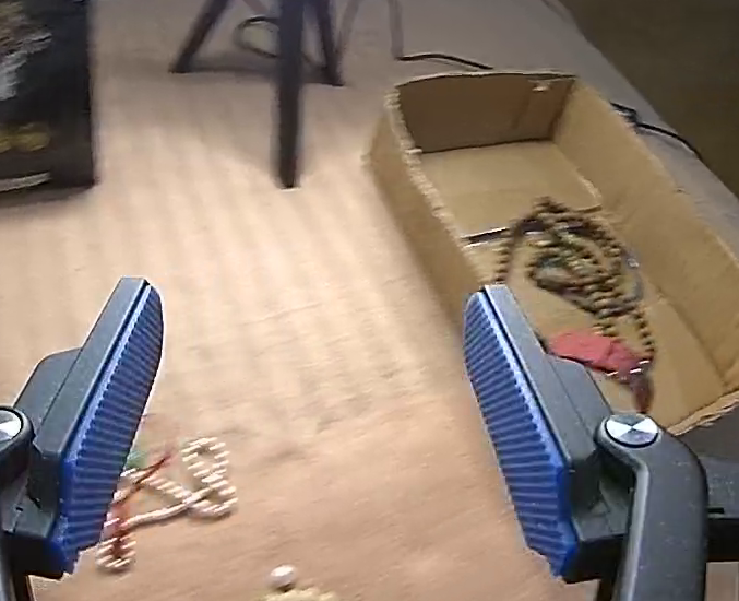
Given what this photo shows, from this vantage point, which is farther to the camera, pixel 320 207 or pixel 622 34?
pixel 622 34

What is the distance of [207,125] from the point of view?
42.9 centimetres

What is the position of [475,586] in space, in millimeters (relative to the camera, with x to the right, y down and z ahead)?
(51, 137, 296)

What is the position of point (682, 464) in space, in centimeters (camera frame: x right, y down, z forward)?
(3.8, 2.2, 7.6)

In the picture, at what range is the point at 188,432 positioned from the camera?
0.307 meters

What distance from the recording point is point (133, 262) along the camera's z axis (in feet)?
1.155

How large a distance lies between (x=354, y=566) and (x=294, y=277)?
0.164 metres

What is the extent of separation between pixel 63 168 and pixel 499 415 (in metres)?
0.330

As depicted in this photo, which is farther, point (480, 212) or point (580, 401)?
point (480, 212)

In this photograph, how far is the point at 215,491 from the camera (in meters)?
0.294

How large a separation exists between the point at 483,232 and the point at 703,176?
0.261m

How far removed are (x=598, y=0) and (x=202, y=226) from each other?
4.690ft

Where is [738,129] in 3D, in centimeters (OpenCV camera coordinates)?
(79.4, -31.3, 125.0)

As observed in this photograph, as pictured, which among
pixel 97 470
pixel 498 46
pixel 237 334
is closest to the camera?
pixel 97 470

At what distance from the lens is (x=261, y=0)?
535 millimetres

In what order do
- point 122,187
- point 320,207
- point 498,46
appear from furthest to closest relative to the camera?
point 498,46
point 320,207
point 122,187

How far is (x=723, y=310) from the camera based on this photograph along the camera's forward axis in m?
0.386

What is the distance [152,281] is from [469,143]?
0.798ft

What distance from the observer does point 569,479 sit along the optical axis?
0.078m

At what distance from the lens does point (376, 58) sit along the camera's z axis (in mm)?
519

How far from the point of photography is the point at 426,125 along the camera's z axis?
43.4 cm

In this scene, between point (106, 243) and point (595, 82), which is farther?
point (595, 82)

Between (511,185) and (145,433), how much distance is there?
28.9cm
